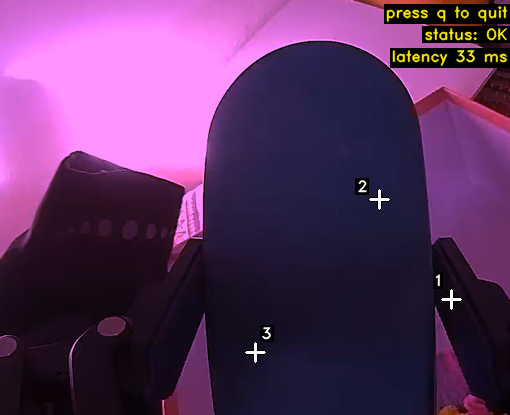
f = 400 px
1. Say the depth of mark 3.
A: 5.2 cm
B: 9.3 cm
B
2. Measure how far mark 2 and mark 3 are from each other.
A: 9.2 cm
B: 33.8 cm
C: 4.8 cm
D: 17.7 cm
C
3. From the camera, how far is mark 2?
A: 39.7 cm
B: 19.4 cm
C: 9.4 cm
C
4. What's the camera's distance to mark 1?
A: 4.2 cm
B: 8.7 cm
B
